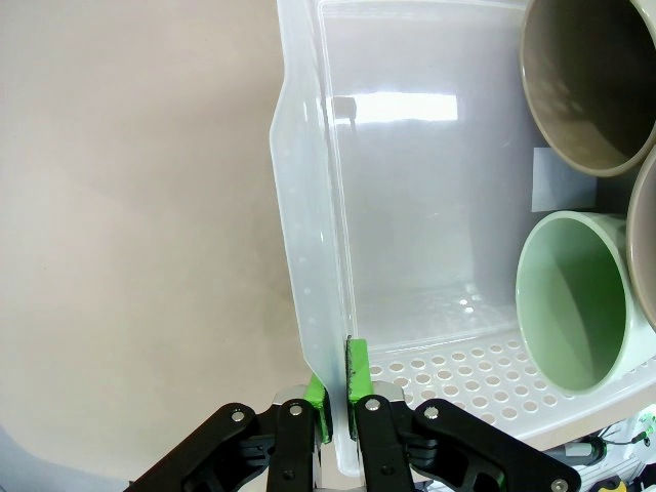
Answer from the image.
the spot at pixel 480,470 depth estimate (cm):
7.7
the spot at pixel 541,427 distance from viewpoint (cm):
15.3
distance to the spot at pixel 217,395 minus distance to the spot at pixel 446,233 (cm):
3.1
